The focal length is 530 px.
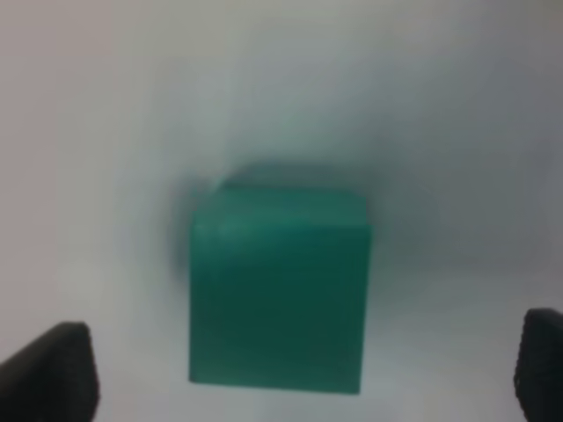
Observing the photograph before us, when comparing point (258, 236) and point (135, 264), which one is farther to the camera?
point (135, 264)

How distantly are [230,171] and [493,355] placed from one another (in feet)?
0.304

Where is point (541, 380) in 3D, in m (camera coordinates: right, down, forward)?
(0.052, 0.034, 0.110)

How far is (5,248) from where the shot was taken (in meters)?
0.151

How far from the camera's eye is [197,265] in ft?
0.401

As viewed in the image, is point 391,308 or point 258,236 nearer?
point 258,236

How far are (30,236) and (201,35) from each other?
0.073 metres

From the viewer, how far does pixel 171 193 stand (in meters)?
0.149

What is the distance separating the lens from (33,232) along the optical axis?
0.495ft

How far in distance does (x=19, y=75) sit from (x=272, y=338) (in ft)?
0.314

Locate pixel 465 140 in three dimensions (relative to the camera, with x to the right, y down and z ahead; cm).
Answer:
(4.8, -1.9, 14.3)

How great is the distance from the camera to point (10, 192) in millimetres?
149

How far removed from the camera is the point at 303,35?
0.452 ft

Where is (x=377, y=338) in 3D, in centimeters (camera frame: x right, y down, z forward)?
(2.7, 3.6, 15.4)

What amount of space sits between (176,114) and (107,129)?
0.019 m

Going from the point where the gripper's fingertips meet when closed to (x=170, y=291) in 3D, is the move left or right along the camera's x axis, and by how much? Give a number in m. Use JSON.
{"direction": "left", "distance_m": 0.035}

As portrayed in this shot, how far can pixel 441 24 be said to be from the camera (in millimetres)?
137

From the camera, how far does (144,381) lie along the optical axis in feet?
0.523

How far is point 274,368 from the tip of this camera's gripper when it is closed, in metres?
0.010

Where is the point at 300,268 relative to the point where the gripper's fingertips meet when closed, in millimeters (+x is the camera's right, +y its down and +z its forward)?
(1, -17, 2)

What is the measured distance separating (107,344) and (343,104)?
9.6 centimetres

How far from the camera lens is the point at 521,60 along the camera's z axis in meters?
0.142

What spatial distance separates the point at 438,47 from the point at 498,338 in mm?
84

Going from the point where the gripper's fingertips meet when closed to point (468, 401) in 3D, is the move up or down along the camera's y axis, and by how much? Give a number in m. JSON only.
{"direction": "down", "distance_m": 0.026}
